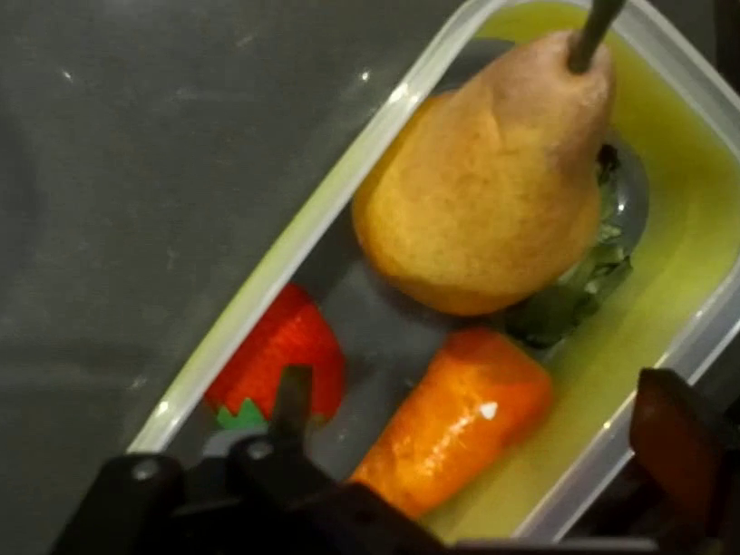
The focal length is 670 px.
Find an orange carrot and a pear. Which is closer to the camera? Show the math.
Orange carrot: at (460, 407), depth ≈ 20.9 cm
Pear: at (491, 189), depth ≈ 15.7 cm
Depths: 15.7 < 20.9
Closer: pear
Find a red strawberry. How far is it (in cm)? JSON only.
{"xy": [293, 345], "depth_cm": 21.5}
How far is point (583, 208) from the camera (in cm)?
16.8
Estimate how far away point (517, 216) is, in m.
0.161
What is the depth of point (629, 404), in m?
0.203
